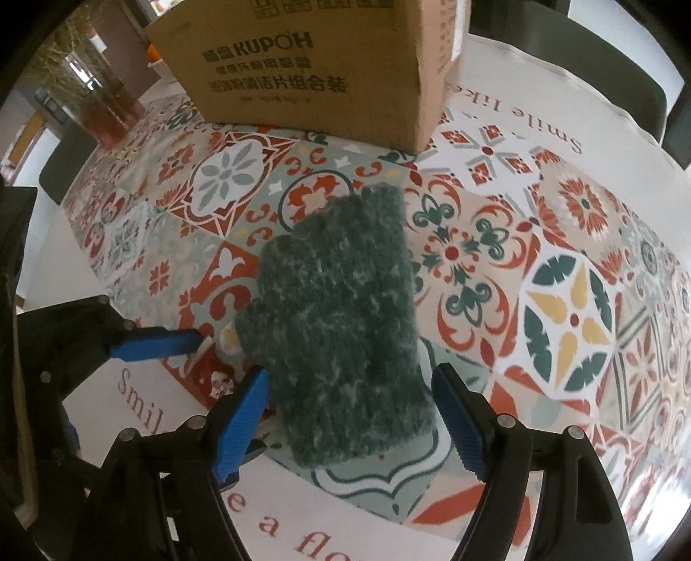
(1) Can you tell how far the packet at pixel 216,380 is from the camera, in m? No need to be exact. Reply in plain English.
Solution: Its depth is about 0.14 m.
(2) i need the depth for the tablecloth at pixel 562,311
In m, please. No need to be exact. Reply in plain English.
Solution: 0.12 m, roughly.
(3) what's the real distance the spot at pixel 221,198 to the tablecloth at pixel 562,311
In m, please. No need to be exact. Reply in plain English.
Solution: Roughly 0.25 m.
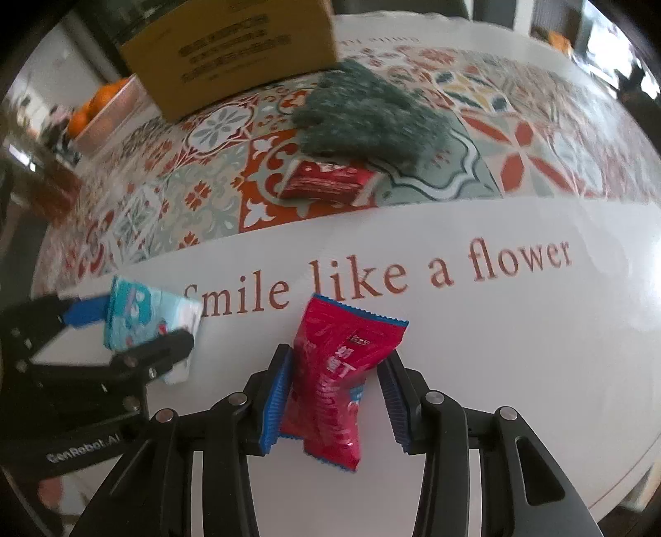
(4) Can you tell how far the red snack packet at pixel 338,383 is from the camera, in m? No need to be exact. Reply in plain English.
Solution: Its depth is about 0.10 m.
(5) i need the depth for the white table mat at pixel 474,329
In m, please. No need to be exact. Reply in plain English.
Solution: 0.12 m, roughly.
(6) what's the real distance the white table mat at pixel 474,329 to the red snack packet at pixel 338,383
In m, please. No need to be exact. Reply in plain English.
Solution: Roughly 0.08 m.
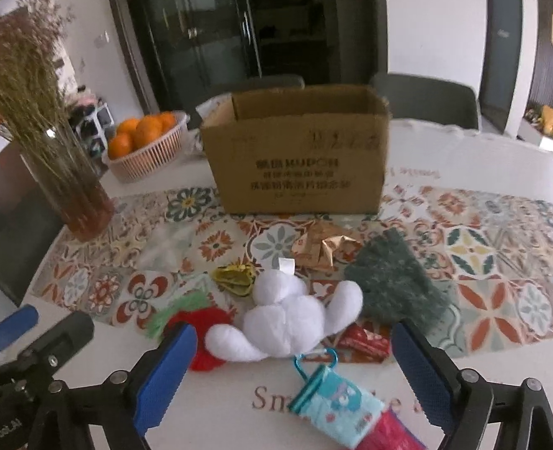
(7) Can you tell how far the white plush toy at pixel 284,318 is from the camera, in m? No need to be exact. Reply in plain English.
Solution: Its depth is about 0.22 m.
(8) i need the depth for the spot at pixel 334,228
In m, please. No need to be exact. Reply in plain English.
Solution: 0.33 m, roughly.
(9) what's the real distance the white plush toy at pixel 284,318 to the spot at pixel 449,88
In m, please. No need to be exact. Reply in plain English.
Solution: Roughly 0.79 m.
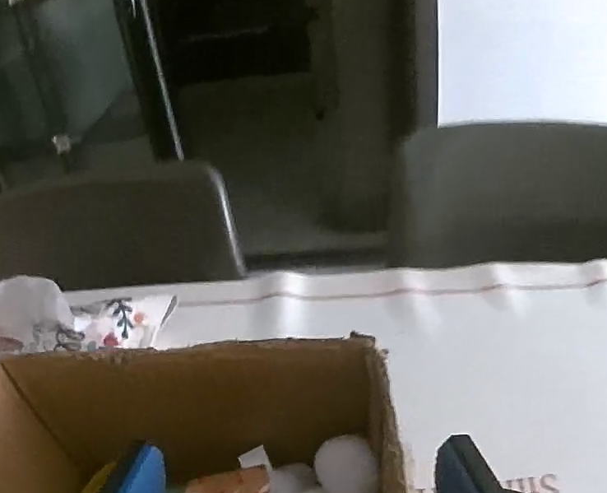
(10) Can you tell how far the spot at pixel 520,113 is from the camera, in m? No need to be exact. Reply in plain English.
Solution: Its depth is about 1.24 m.
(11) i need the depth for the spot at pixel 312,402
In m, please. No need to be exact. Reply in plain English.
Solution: 0.27 m, roughly.
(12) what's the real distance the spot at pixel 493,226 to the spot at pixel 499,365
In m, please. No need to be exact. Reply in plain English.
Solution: Roughly 0.19 m.
